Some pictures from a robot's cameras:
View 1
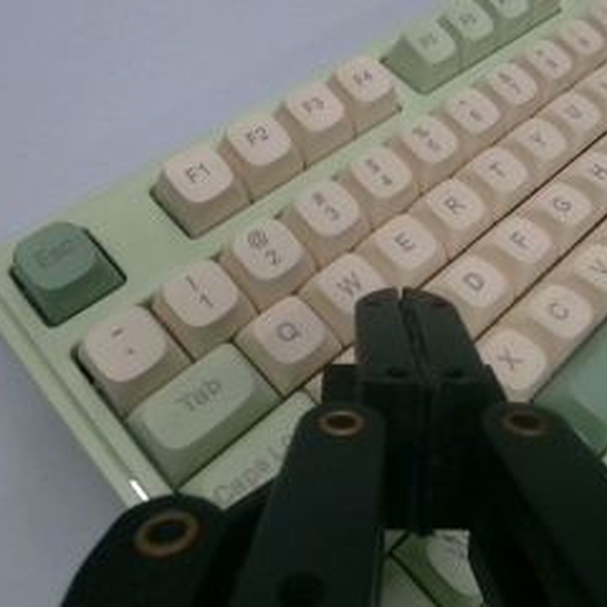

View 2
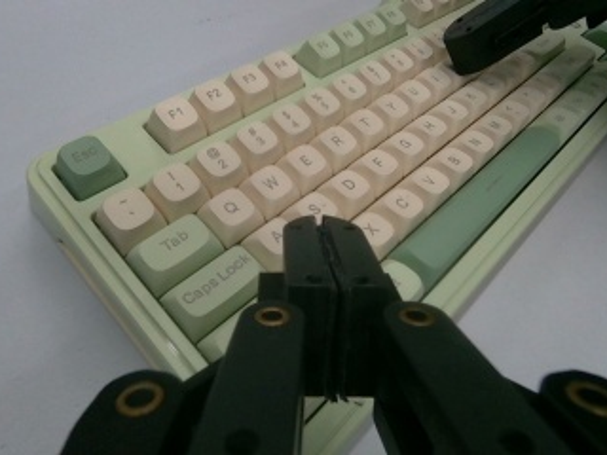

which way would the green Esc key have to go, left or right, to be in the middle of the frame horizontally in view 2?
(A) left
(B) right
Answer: B
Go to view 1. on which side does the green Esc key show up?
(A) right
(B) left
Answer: B
